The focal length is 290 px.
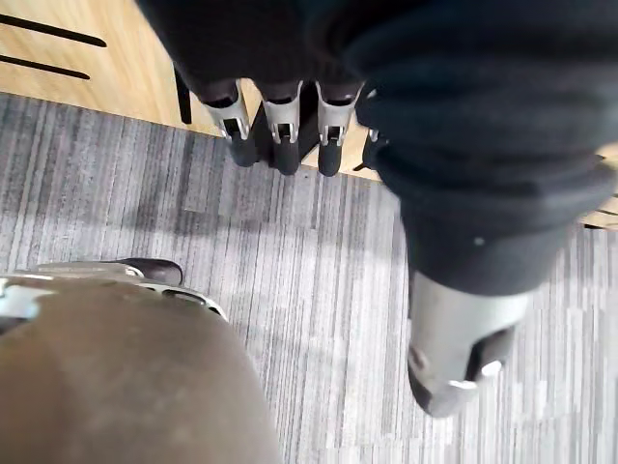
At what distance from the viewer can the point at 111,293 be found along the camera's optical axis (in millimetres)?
177

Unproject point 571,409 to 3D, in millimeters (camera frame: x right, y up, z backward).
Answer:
(820, -543, -937)

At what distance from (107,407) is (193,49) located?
0.407ft

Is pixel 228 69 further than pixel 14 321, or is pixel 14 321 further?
pixel 14 321

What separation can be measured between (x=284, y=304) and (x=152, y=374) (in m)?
0.511

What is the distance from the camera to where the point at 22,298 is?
155 millimetres

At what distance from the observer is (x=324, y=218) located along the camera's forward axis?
672mm

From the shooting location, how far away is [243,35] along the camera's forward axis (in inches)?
2.71

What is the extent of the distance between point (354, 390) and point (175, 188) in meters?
0.590

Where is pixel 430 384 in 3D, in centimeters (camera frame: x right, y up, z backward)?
(3.3, -4.1, -8.5)

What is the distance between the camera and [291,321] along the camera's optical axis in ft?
2.086

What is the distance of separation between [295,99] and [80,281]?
0.174m

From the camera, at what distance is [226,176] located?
604 mm

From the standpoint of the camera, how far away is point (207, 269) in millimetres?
581

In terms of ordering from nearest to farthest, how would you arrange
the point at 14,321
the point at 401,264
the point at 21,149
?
1. the point at 14,321
2. the point at 21,149
3. the point at 401,264

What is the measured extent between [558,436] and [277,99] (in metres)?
1.295

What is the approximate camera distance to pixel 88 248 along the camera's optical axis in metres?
0.524

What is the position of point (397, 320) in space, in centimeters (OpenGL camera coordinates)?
(19.7, -19.5, -71.9)

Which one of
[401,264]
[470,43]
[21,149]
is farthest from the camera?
[401,264]

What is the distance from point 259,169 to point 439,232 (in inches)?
23.77

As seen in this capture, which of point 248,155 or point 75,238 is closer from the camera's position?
point 248,155

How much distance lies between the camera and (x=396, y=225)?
0.732 m

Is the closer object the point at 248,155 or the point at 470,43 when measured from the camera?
the point at 470,43
